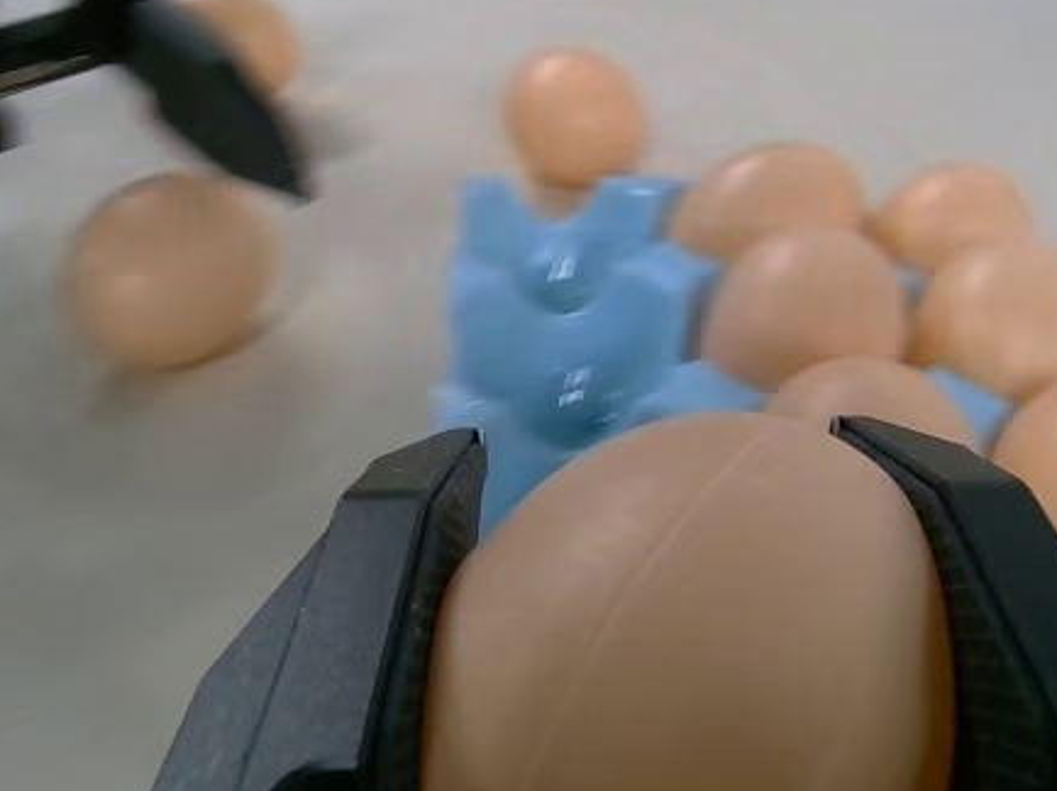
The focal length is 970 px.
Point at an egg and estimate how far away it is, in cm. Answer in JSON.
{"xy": [689, 733], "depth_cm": 6.4}
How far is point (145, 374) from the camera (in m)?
0.22
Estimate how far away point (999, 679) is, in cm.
6.5
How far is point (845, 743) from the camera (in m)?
0.07
